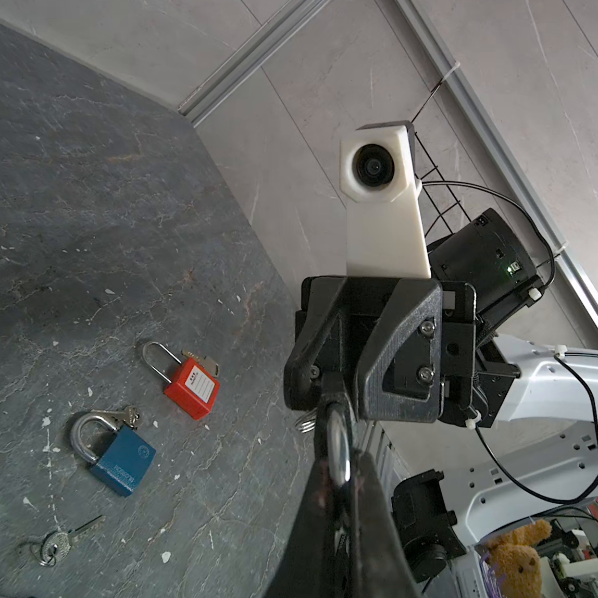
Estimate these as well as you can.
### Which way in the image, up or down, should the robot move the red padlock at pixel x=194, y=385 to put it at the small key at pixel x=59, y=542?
Down.

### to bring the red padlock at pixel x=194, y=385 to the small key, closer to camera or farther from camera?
Closer.

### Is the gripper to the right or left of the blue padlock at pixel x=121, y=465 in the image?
Right.

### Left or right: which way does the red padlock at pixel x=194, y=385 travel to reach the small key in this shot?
Left.

